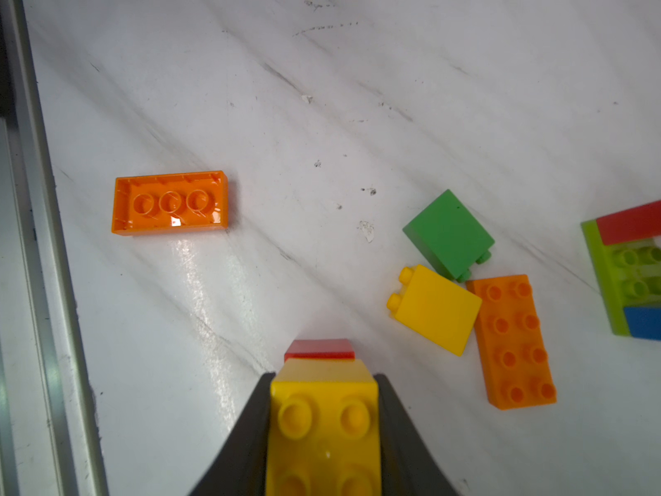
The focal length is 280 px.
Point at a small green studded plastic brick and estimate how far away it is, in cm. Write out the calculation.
Position in the image: (445, 233)
Opposite edges: (427, 260), (474, 218)
Apparent size = √((474 - 427)² + (260 - 218)²) = 63 px
True size ≈ 3.4 cm
Distance from the camera = focal length · true size / apparent size = 280 · 3.4 / 63 = 15.1 cm
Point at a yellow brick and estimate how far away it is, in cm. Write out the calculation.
Position in the image: (324, 455)
Opposite edges: (269, 427), (378, 427)
Apparent size = 378 - 269 = 109 px
True size ≈ 2.9 cm
Distance from the camera = focal length · true size / apparent size = 280 · 2.9 / 109 = 7.4 cm
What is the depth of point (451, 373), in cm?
15.6
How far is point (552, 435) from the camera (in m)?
0.151
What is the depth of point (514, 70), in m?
0.194
